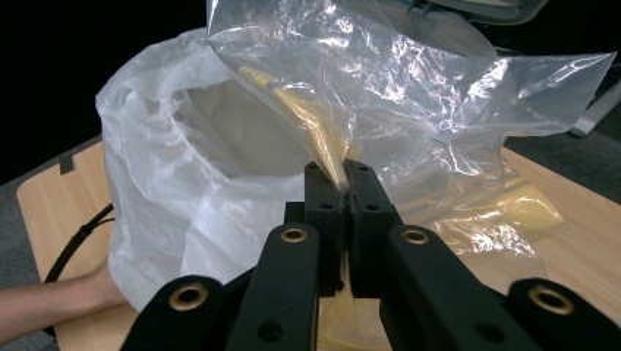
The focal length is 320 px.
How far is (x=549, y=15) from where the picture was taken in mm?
1350

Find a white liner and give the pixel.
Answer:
(161, 160)

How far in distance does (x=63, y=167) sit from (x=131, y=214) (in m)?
0.48

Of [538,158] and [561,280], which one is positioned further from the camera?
[538,158]

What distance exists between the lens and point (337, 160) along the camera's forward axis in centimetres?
10.8

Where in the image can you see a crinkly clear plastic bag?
(410, 94)

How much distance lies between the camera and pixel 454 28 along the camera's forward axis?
0.747 feet

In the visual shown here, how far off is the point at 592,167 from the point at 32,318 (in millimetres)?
1604

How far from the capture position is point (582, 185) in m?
1.14

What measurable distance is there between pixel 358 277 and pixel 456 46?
208 millimetres

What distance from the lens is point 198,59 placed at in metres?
0.22

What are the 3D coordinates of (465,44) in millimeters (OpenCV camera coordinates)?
(108, -91, 220)

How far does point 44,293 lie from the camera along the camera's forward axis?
1.093 feet

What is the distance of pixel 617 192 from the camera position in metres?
1.11

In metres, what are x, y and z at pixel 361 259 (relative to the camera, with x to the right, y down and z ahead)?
(0.013, 0.021, 0.080)

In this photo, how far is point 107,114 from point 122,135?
0.02 metres

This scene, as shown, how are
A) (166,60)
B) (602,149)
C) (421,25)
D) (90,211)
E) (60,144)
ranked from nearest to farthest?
1. (166,60)
2. (421,25)
3. (90,211)
4. (60,144)
5. (602,149)

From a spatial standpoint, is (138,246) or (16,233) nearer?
(138,246)

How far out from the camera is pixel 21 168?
107.8cm
